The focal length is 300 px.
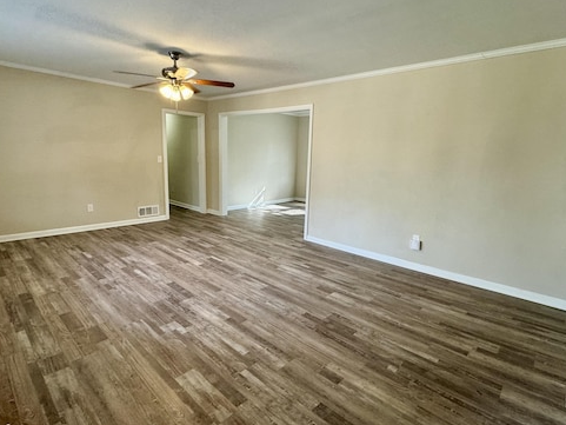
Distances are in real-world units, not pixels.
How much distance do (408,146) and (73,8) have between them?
141 inches

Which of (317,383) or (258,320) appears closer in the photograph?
(317,383)

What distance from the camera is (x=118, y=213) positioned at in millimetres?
5351

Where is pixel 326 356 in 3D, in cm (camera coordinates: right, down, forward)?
(31, 103, 217)

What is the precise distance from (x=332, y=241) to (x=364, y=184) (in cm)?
104

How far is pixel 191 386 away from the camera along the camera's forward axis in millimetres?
1846

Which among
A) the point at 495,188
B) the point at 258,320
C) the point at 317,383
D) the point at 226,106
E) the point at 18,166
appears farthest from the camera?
the point at 226,106

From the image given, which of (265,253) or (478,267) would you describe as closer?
(478,267)

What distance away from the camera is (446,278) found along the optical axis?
11.8 ft

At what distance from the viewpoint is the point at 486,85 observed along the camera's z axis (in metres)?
3.13

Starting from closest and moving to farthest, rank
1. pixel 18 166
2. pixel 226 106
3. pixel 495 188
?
1. pixel 495 188
2. pixel 18 166
3. pixel 226 106

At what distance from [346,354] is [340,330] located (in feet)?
1.00

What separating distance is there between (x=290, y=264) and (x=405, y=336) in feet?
5.73

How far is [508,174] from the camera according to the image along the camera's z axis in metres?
3.10

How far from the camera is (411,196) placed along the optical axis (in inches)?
149

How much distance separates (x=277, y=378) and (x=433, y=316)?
1646mm

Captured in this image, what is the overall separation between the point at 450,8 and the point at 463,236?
230 cm

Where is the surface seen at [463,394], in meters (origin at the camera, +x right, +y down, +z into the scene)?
(1.11, 1.12, 1.87)

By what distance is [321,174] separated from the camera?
4.64 m

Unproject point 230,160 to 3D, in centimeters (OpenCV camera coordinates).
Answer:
(-127, -123, 711)

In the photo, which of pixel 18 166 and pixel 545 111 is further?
pixel 18 166

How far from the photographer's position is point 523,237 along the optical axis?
3.09m

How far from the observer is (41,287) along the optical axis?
296 cm
